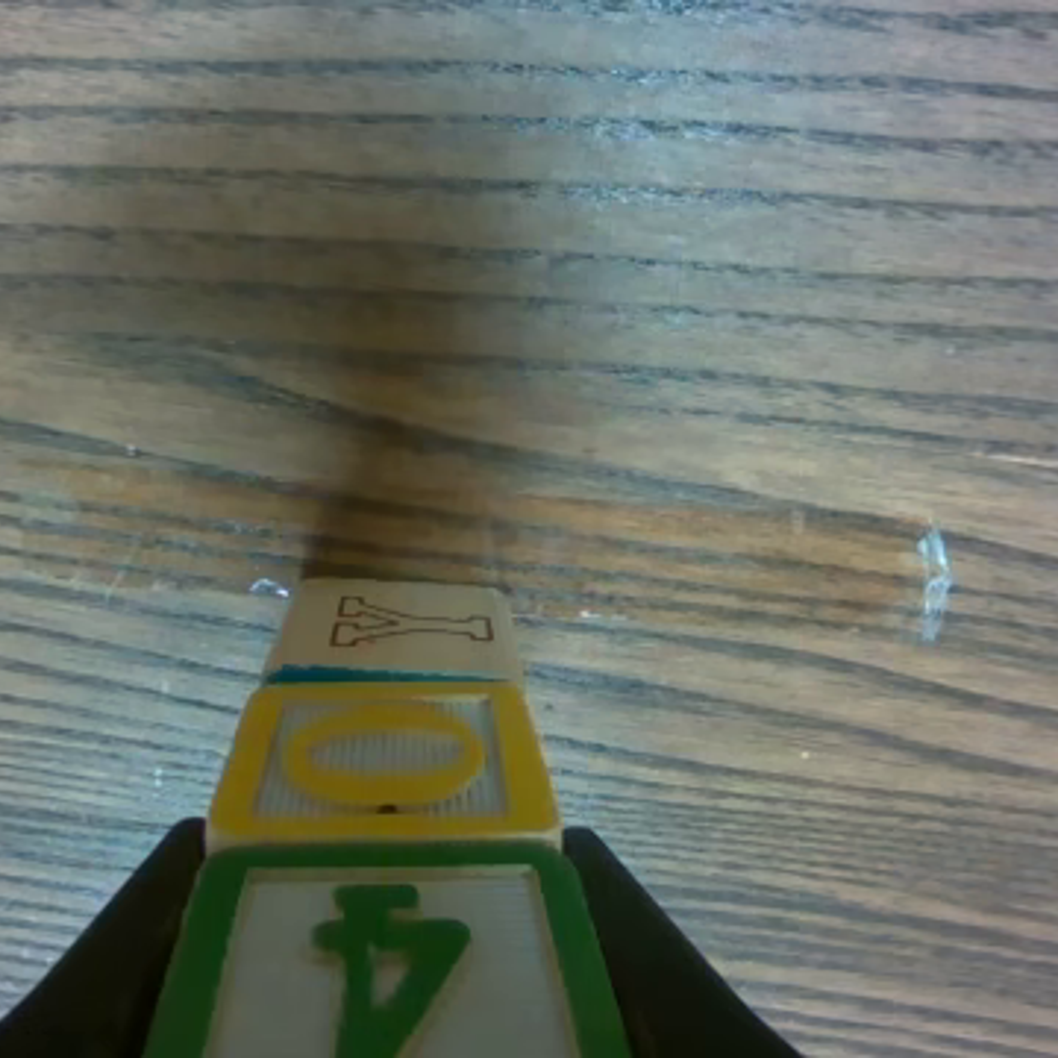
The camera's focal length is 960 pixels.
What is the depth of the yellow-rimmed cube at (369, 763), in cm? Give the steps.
True size ≈ 2.9 cm
Opposite edges: (226, 766), (540, 760)
Size in pixels = sqrt((540 - 226)^2 + (766 - 760)^2) = 314 px
Distance from the camera = focal length * true size / size in pixels = 960 * 2.9 / 314 = 8.9 cm
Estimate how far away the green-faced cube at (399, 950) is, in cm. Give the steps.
True size ≈ 3.0 cm
Opposite edges: (177, 950), (598, 950)
Size in pixels = 598 - 177 = 421 px
Distance from the camera = focal length * true size / size in pixels = 960 * 3.0 / 421 = 6.8 cm
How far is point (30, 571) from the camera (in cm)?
13.7
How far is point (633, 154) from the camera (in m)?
0.121
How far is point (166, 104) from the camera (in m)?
0.120
